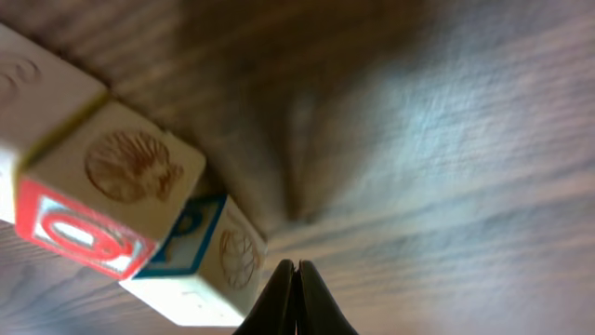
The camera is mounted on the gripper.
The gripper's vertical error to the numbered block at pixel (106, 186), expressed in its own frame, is 39 mm up.
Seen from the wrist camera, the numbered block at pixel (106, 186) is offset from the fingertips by 42 mm left.
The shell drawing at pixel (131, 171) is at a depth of 73 mm.
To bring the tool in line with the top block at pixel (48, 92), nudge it left.
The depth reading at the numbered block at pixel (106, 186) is 68 mm.
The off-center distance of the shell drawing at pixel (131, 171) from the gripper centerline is 39 mm left.
